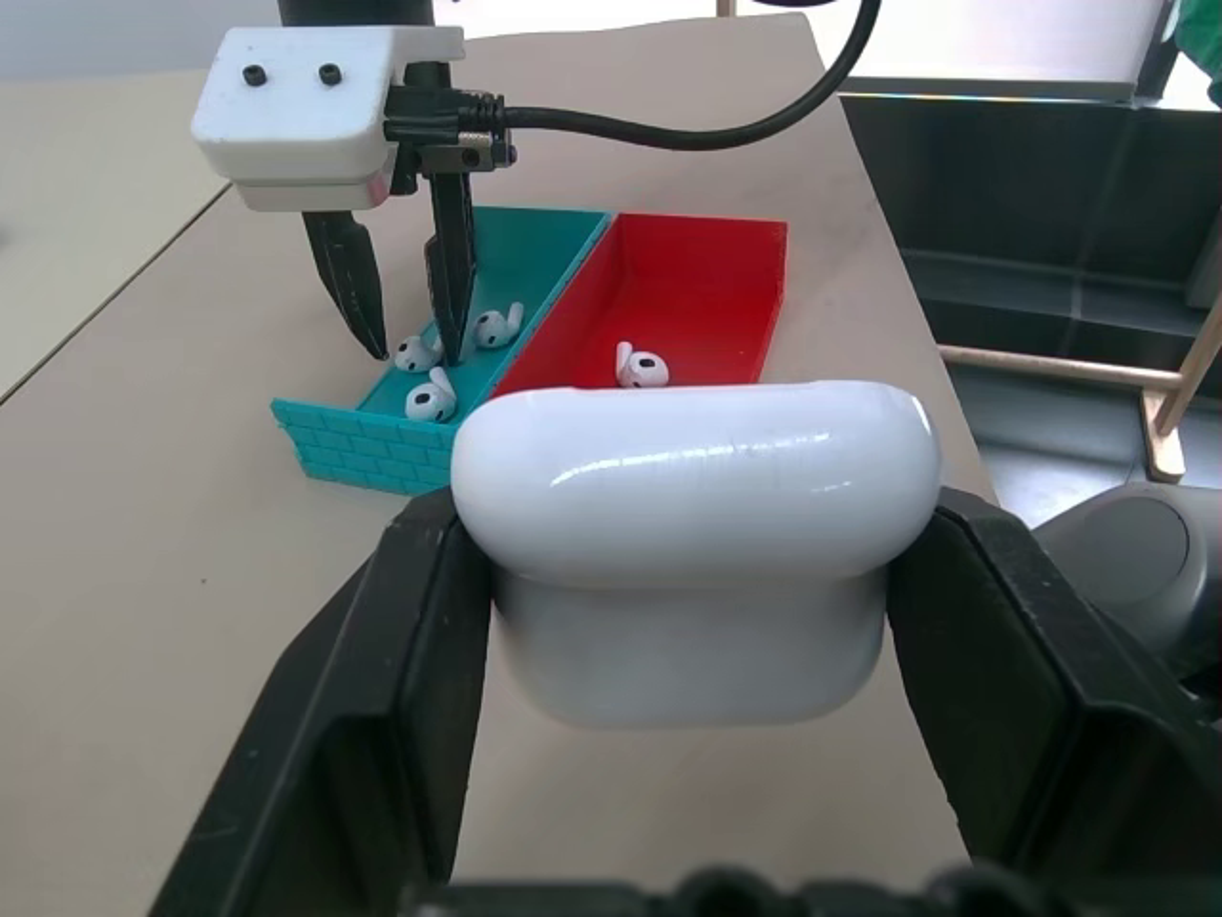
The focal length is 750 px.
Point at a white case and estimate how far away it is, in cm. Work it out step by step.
Pixel: (701, 545)
Opposite edges: (495, 562), (906, 550)
Apparent size = √((906 - 495)² + (562 - 550)²) = 411 px
True size ≈ 4.3 cm
Depth = focal length × true size / apparent size = 750 × 4.3 / 411 = 7.8 cm
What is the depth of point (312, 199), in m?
0.200
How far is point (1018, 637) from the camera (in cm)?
6.5
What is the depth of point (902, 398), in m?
0.077
